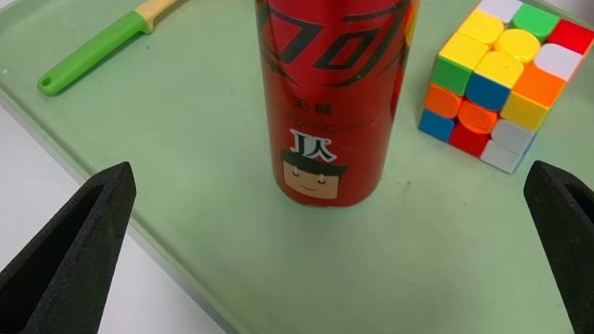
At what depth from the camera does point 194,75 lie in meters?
0.313

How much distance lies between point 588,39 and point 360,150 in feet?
0.404

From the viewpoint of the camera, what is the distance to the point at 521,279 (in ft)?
0.783

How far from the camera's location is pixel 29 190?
27.3 cm

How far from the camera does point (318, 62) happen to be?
0.170 meters

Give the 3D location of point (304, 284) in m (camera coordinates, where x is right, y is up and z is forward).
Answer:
(0.004, -0.056, 0.239)

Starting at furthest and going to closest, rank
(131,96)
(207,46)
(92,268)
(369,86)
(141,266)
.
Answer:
(207,46)
(131,96)
(141,266)
(369,86)
(92,268)

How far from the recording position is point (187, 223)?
25.8cm

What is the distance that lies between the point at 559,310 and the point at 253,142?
0.568ft

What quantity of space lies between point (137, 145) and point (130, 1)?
0.122 m

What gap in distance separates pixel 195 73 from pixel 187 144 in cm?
5.3

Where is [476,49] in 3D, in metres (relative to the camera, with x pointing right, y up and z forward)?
(0.083, 0.054, 0.241)

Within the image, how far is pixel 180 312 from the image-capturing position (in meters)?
0.234

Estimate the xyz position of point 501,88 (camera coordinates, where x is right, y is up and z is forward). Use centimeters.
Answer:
(9.1, 3.5, 23.1)

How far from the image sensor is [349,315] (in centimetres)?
23.0

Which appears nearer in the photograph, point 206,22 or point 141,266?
point 141,266

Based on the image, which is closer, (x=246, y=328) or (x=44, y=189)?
(x=246, y=328)

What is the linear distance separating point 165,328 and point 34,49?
210mm

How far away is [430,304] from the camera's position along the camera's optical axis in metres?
0.233

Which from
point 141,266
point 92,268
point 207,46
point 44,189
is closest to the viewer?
point 92,268

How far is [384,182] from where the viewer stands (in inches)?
10.57

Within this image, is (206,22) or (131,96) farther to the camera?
(206,22)

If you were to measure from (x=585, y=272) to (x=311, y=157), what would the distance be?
0.134m
